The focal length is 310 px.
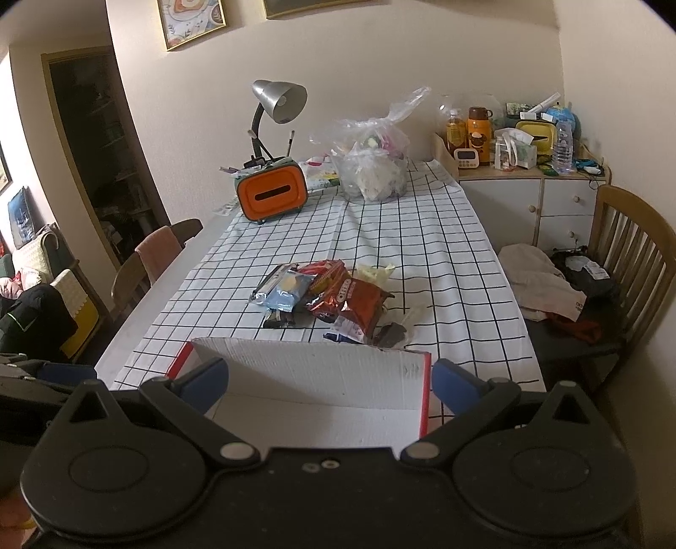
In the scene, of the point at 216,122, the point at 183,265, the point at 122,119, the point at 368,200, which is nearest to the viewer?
the point at 183,265

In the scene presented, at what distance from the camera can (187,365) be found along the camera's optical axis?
33.8 cm

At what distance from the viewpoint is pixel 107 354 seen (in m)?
0.527

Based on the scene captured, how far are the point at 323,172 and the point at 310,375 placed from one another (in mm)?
865

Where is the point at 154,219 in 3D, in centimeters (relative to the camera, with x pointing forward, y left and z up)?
(300.0, 195.4, 74.6)

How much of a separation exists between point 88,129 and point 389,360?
143.82 inches

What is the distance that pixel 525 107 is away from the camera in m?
0.884

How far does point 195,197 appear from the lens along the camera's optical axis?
130.6 cm

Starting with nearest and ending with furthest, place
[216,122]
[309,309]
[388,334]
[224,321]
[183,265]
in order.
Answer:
[388,334] < [309,309] < [224,321] < [183,265] < [216,122]

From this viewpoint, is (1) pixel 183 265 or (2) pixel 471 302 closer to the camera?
(2) pixel 471 302

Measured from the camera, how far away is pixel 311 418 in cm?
35.5

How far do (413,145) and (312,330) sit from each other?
90.1cm

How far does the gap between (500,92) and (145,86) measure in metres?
1.466

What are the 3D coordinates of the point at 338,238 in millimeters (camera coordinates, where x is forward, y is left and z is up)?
(701, -14, 109)

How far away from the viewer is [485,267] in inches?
20.51

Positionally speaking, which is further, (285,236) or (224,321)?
(285,236)

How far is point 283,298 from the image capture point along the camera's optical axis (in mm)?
495

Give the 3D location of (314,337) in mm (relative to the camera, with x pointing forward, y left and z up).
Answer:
(473, 28, -76)

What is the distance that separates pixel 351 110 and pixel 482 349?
0.986 meters

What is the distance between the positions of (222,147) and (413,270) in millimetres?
1005

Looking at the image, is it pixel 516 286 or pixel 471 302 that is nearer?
pixel 471 302

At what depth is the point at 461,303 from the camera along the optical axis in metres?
0.462

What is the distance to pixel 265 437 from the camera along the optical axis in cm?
34.3
